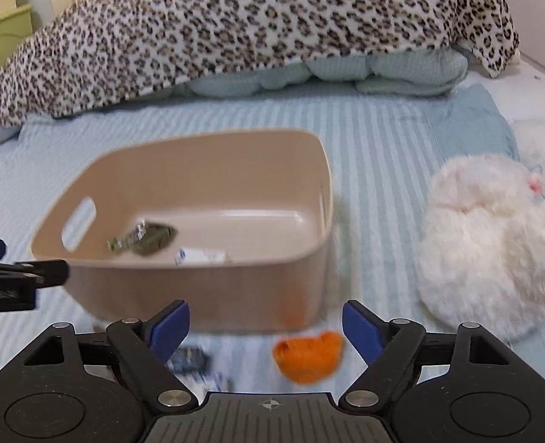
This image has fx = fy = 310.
how far away is the surface at (471, 129) from the camera in this shot
[1] 16 cm [2] 24 cm [3] 35 cm [4] 51 cm
[4]
Find how much deeper the surface at (127, 80) is than the surface at (43, 410) in this image.
[1] 63 cm [2] 135 cm
[1]
For this photo, is the surface at (334, 147) or the surface at (112, 85) closer to the camera?
[1] the surface at (112, 85) [2] the surface at (334, 147)
[2]
What's the additional depth of the surface at (437, 58) compared with the surface at (322, 188)?
[1] 24 cm [2] 48 cm
[1]
Quick check: how far is the surface at (127, 80) from the surface at (471, 129)?
[1] 25 cm [2] 44 cm [3] 137 cm [4] 78 cm
[4]
